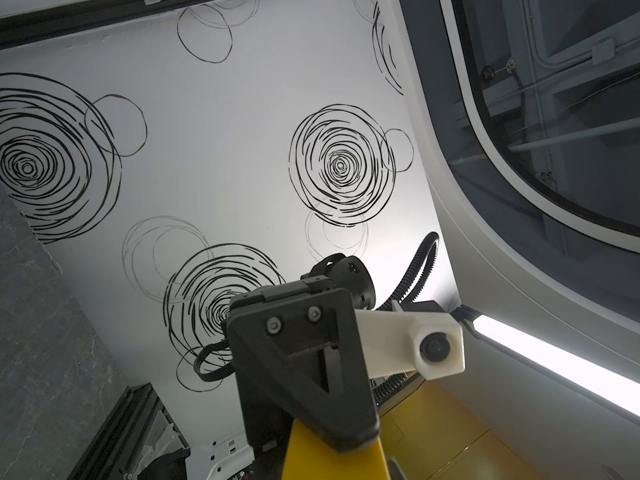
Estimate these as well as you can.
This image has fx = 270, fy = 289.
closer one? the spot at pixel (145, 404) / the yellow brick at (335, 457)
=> yellow brick at (335, 457)
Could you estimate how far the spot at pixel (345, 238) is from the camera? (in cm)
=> 67.3
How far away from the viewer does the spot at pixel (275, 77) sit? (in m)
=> 0.587
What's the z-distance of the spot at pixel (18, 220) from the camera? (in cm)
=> 49.1
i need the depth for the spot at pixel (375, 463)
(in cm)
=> 5.8
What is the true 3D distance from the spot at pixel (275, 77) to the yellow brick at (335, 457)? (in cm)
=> 65.1
